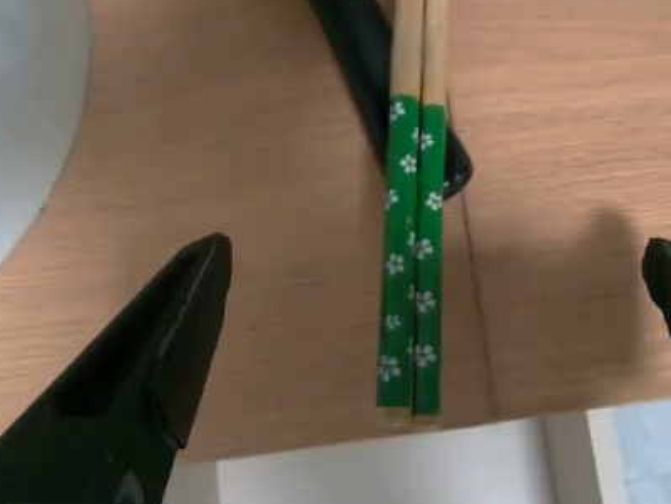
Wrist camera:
- depth at the black utensil handle @ (345, 51) (centimeters): 16.1
- the chopsticks @ (412, 360) depth value (centimeters): 13.4
- the spot at (494, 64)/the spot at (19, 499) farther from lens: spot at (494, 64)
- closer to camera (the spot at (484, 243) vs the spot at (191, 303)): spot at (191, 303)
- depth at the spot at (260, 419) (centimeters): 14.4
- the spot at (409, 372) camera distance (centimeters): 13.2
- distance the black utensil handle @ (345, 51) to the chopsticks @ (412, 360) (centimeters): 9.1
- true distance the spot at (494, 64) to the spot at (260, 419) (centimeters): 12.0
